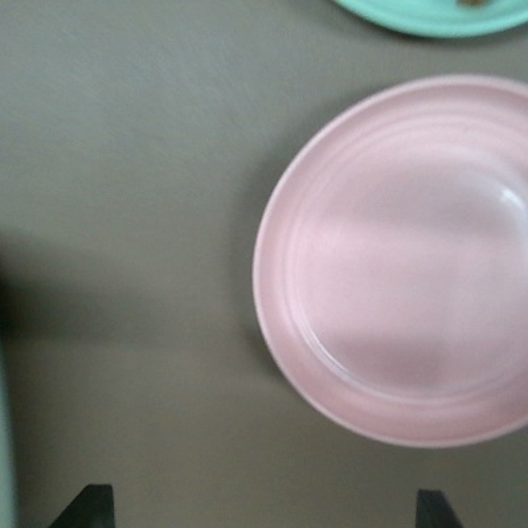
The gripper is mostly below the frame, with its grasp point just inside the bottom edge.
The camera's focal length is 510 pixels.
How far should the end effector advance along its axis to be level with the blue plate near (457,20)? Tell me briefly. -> About 9.0 centimeters along the axis.
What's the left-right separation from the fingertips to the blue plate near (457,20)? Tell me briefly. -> 8.4 centimeters to the right, roughly.
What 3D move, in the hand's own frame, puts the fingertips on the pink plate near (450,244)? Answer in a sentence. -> Shift 9.4 centimeters to the right, 9.5 centimeters up and 12.8 centimeters forward.
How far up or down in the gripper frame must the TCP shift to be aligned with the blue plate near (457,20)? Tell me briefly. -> 19.6 centimeters up in the wrist view.
